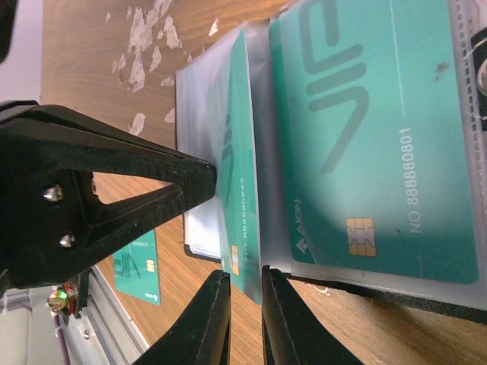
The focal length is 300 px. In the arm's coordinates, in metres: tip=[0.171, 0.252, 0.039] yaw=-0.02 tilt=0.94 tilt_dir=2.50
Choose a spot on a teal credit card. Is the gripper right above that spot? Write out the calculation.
Teal credit card: pixel (377, 182)
Where the gripper would land: (252, 284)
Error right in the picture ≈ 0.035 m
Error up in the picture ≈ 0.033 m
Picture right, in the arm's axes = (cos(yaw), sin(yaw)) = (cos(-0.02), sin(-0.02)) = (1.000, -0.020)
Picture up, in the arm's axes = (-sin(yaw), cos(yaw)) = (0.020, 1.000)
Move = error right * picture right + error up * picture up = 0.035 * (1.000, -0.020) + 0.033 * (0.020, 1.000) = (0.036, 0.032) m
Target = tip + move = (0.171, 0.252) + (0.036, 0.032) = (0.207, 0.284) m
Distance to move = sqrt(0.036^2 + 0.032^2) = 0.048 m
Lined up (within 0.02 m)? 0.048 >= 0.02, so no
